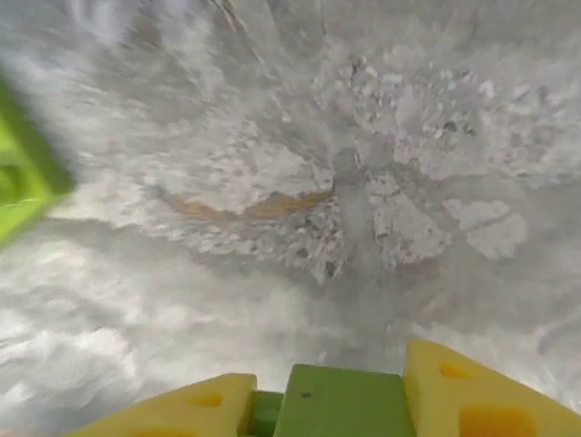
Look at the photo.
**Question:** Depth of point (2, 65) from the viewer (centimetres)?
**Answer:** Roughly 12.7 centimeters

**Question:** Q: distance between point (200, 208) and point (82, 275) (centimetres)?
**Answer:** Roughly 3.4 centimeters

**Question:** What is the depth value of point (200, 208) (centimetres)?
**Answer:** Roughly 12.3 centimeters

**Question:** From where this photo was taken, how far away is point (82, 275) (centimetres)?
**Answer:** Roughly 13.2 centimeters

**Question:** Do you think point (570, 61) or point (143, 378) is closer to the camera?
**Answer:** Point (570, 61)

**Question:** Work out how far point (89, 290) is from the camera's viewpoint. Report lengths in centimetres.
**Answer:** Roughly 13.3 centimeters

